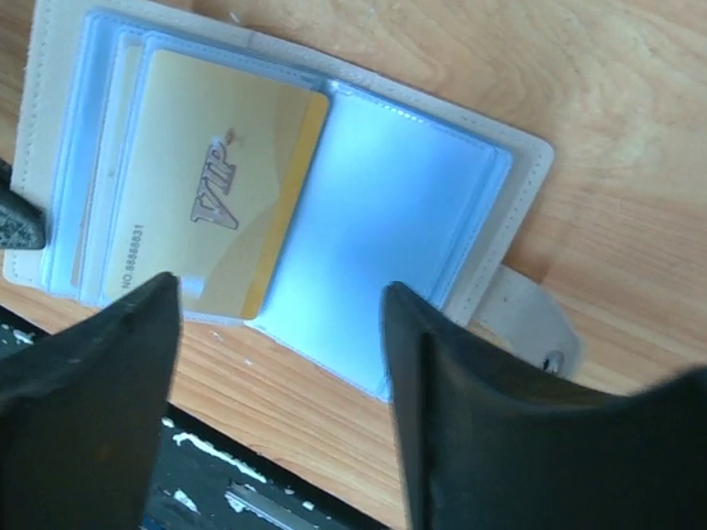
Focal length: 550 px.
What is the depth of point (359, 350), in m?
0.187
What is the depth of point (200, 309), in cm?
19.2
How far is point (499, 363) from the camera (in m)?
0.087
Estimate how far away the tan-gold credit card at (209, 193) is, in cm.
17.2
